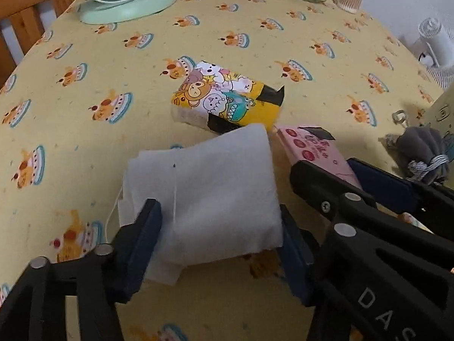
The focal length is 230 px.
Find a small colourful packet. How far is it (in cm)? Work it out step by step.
Location: (217, 99)
Edges: (179, 87), (276, 117)
Apparent size = √((276 − 179)² + (117 − 87)²) = 102 px
Actual size ≈ 7.0 cm
Distance = focal length × actual size / apparent size = 230 × 7.0 / 102 = 15.8 cm
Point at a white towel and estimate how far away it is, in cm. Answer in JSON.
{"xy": [219, 183], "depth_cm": 11.0}
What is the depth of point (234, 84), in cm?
16.7
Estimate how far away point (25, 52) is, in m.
0.472
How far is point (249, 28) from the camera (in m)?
0.279
